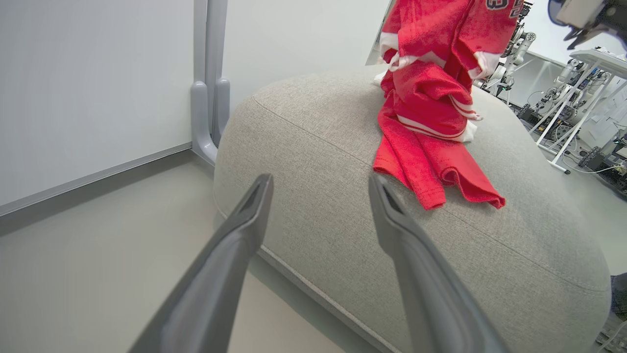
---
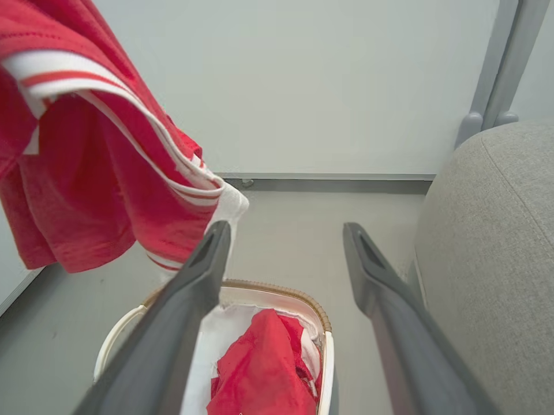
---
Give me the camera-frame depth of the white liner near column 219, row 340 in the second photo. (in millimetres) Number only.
471
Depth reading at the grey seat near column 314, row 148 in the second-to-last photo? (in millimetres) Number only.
298
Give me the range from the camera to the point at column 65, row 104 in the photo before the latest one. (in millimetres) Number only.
362
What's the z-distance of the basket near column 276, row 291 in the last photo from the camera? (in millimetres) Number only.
424
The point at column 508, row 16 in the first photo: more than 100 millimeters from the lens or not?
yes
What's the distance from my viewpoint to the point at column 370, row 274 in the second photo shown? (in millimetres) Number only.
81
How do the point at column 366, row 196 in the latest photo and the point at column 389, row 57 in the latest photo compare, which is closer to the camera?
point at column 389, row 57 in the latest photo
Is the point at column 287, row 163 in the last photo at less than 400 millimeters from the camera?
no
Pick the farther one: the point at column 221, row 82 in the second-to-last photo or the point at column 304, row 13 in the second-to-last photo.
point at column 304, row 13 in the second-to-last photo
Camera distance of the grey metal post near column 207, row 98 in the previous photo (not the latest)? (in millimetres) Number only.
573
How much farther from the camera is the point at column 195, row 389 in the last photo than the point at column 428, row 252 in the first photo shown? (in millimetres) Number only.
349
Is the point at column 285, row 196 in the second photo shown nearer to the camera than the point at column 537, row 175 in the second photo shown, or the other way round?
point at column 537, row 175 in the second photo shown
